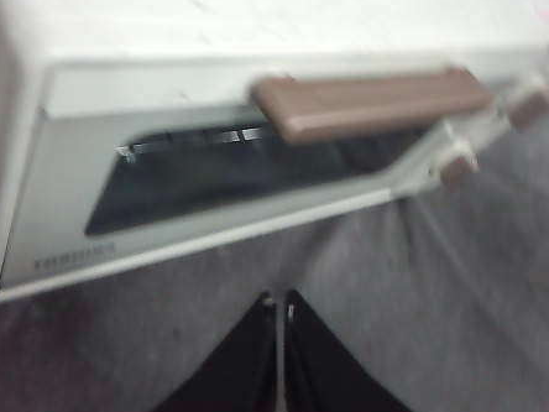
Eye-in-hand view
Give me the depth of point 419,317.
Around 17.4 in
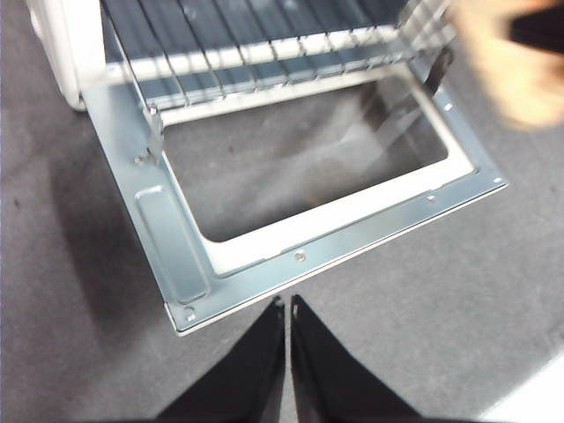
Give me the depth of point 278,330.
Around 3.7 in
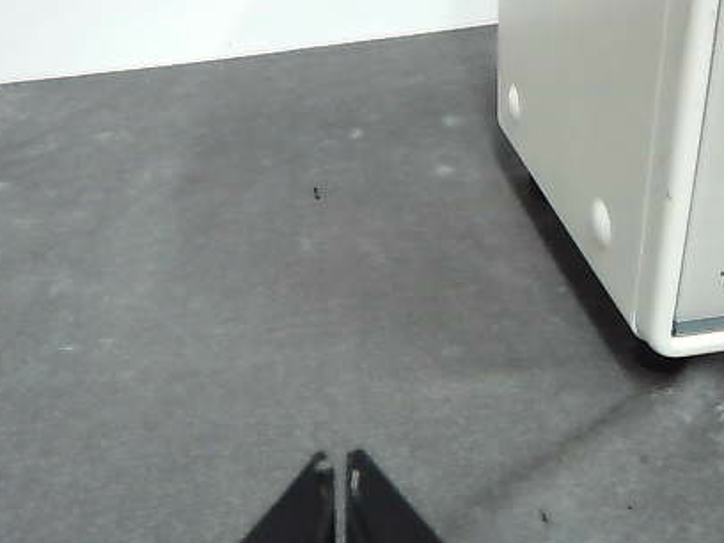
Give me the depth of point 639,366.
Around 12.4 in
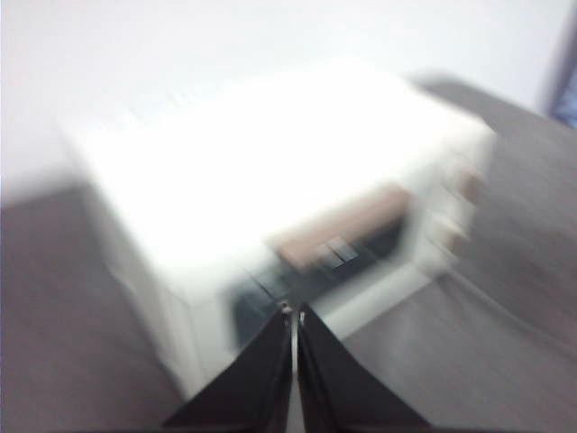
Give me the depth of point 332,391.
Around 2.9 in
